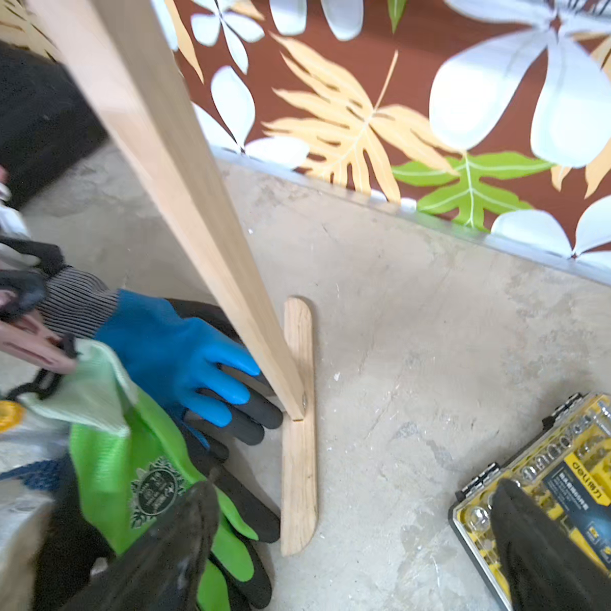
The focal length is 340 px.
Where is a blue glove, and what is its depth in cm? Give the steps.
Pixel: (171, 351)
Edge pixels: (110, 317), (276, 427)
Apparent size = sqrt((276 - 110)**2 + (427 - 317)**2) = 199 px
Actual size ~ 16.4 cm
Depth = focal length * actual size / apparent size = 340 * 16.4 / 199 = 28.0 cm
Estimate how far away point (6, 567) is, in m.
0.157
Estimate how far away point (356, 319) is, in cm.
39.0
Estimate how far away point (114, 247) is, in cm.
41.5
